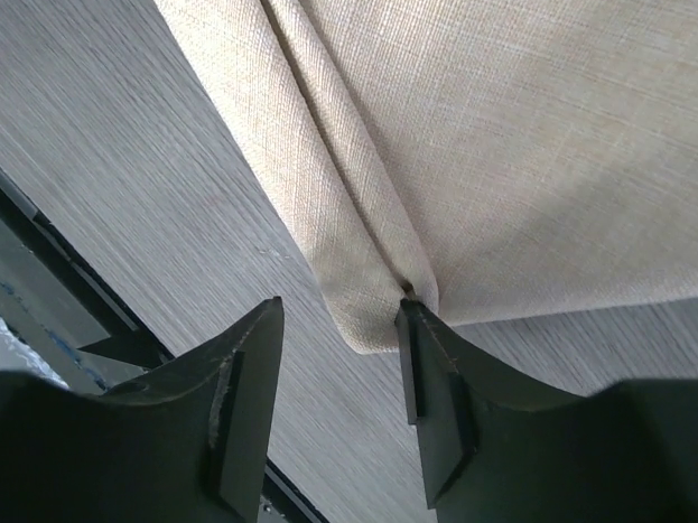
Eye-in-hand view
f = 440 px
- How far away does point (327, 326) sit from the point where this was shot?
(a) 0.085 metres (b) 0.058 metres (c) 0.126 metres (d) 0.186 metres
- d
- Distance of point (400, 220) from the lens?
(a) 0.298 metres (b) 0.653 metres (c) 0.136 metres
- c
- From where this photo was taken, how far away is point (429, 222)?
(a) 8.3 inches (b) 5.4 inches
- b
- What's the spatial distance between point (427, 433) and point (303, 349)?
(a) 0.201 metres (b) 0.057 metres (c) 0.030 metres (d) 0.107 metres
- d
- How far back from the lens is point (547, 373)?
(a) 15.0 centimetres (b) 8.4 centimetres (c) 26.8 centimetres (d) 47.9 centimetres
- a
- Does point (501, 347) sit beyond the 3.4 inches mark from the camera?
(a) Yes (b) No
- a
